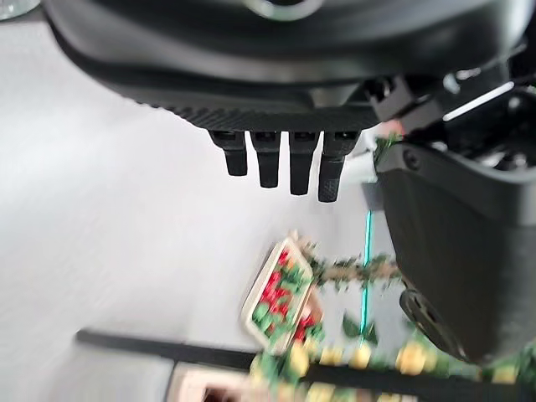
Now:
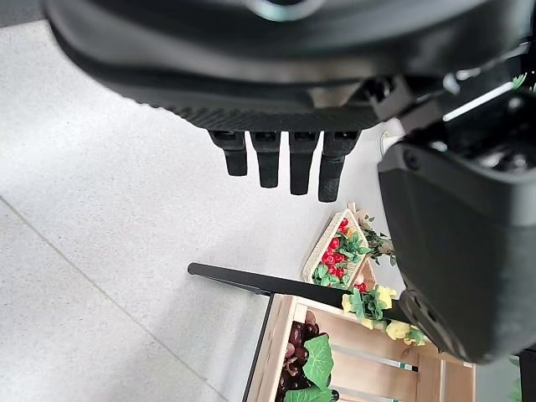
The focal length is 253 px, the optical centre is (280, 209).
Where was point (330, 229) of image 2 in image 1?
[269, 262]
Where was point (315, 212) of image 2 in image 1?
[252, 245]
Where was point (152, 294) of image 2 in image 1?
[22, 380]
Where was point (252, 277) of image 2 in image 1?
[153, 343]
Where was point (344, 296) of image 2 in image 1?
[255, 360]
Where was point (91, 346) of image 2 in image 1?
out of view
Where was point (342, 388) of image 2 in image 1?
out of view
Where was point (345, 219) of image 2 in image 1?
[285, 249]
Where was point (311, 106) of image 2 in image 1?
on the gripper
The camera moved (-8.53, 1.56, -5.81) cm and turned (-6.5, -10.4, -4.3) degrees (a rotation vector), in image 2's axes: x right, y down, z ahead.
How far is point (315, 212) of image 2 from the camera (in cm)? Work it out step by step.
Same point in image 1: (252, 245)
Lens distortion: small
With the camera's turn undone = (252, 245) rotated by (6.5, 10.4, 4.3) degrees = (297, 215)
Disparity in x = 297 - 315 = -18 px
Pixels from centre = 297 - 280 = 17 px
Depth = (focal length · move right - pixels from centre · move ahead) / disparity = (253 · (-8.53) - 17 · (-5.81)) / (-18) = (-2158.09 - (-98.77)) / (-18) = -2059.32 / (-18) = 114.4 cm
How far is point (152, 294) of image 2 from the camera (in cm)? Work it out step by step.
Same point in image 1: (22, 380)
Lens distortion: too large to triangulate
Depth ≈ 59.0 cm
